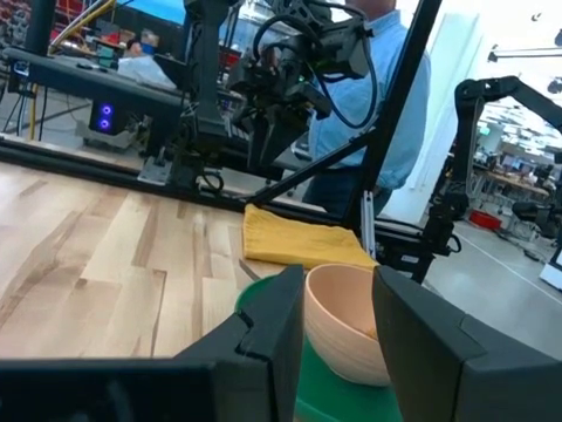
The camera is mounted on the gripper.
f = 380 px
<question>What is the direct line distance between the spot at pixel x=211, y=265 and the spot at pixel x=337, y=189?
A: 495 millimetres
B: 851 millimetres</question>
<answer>A</answer>
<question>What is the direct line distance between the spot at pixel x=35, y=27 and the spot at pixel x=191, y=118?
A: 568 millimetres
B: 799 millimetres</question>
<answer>B</answer>
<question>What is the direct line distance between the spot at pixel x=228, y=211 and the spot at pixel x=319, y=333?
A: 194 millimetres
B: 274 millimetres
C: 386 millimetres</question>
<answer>C</answer>
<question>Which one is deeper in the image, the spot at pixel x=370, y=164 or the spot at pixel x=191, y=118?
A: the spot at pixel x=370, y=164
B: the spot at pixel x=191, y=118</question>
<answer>A</answer>
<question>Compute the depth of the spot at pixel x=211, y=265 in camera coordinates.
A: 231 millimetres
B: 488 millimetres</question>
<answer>B</answer>
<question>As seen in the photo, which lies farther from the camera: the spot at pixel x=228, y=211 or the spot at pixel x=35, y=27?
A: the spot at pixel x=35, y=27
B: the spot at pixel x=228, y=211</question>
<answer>A</answer>
